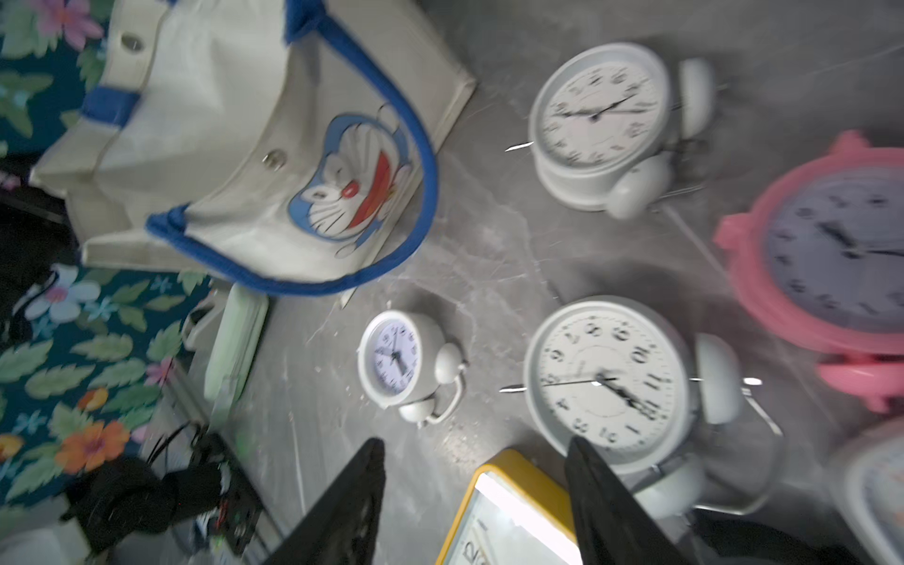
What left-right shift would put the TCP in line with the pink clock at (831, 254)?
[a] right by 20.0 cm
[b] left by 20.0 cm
[a] right by 20.0 cm
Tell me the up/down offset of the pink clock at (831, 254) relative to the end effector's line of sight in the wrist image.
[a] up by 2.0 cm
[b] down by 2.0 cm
[a] up by 2.0 cm
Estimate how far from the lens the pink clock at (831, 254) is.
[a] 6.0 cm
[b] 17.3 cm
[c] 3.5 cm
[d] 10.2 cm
[b] 17.3 cm
